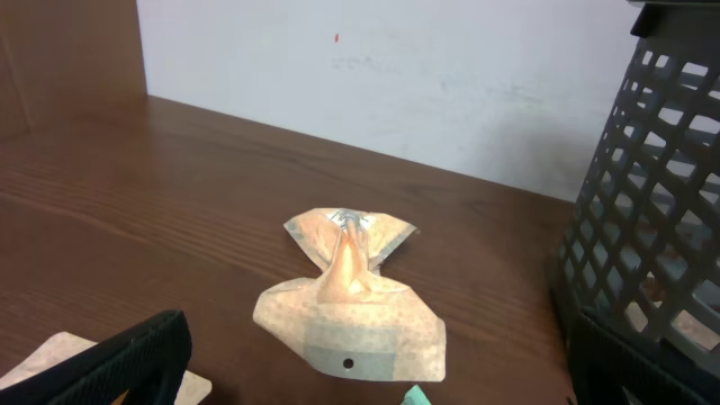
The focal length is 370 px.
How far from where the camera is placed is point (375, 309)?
26.9cm

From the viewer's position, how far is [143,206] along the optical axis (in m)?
0.395

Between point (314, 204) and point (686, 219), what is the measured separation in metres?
0.350

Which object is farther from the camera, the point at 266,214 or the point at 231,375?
the point at 266,214

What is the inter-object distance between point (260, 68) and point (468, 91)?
1.111ft

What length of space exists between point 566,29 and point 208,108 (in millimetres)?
584

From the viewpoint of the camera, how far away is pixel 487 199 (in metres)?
0.544

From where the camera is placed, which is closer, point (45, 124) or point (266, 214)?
point (266, 214)

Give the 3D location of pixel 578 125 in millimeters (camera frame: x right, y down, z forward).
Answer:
(317, -114, 531)

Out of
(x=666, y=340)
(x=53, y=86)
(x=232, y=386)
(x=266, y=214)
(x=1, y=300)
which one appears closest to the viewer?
(x=666, y=340)

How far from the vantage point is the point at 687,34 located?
0.736 feet

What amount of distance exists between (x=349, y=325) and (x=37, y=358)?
0.206 m

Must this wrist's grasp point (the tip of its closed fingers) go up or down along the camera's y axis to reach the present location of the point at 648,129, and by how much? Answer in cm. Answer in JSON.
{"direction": "up", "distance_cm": 8.4}

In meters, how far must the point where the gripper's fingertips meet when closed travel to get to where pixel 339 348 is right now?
0.180

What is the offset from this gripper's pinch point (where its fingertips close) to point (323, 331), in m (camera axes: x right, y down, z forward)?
(-0.027, 0.057, 0.163)

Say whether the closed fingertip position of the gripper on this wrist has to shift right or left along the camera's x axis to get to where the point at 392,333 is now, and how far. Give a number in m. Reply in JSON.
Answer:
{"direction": "right", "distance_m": 0.022}

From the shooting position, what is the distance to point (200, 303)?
0.299 m

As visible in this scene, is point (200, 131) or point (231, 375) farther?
point (200, 131)

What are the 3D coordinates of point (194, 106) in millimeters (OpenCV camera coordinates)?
(-308, -177, 665)

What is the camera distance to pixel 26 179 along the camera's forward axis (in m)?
0.401

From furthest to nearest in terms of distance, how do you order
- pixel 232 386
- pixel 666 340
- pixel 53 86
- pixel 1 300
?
pixel 53 86, pixel 1 300, pixel 232 386, pixel 666 340

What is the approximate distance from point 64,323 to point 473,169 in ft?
1.777

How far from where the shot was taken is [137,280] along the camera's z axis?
30.9 centimetres

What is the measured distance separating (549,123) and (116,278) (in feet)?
1.868

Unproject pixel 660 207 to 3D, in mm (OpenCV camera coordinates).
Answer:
(189, 3, 229)

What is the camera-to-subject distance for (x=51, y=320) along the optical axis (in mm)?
265

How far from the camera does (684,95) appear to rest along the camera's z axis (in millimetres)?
218
